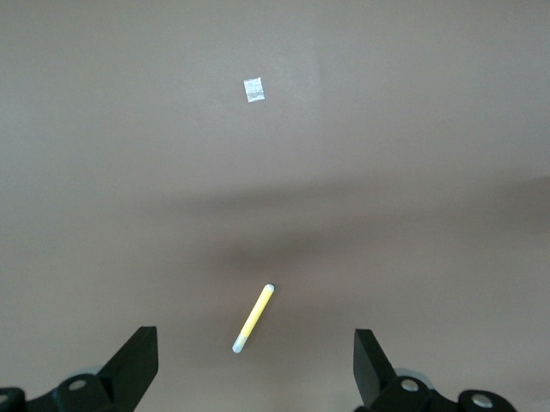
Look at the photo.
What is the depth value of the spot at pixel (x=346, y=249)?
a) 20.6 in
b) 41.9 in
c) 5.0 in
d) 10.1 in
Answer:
a
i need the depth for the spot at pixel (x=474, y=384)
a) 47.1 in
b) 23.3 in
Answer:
b
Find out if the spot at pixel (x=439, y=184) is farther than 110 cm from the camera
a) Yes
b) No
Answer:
b
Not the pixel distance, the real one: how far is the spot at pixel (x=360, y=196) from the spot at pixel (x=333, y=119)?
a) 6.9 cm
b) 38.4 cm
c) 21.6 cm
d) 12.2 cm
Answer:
d
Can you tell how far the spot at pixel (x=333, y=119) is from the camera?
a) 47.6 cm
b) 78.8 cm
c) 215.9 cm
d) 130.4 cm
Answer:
a
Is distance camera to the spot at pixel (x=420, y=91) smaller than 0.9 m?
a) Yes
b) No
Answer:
a
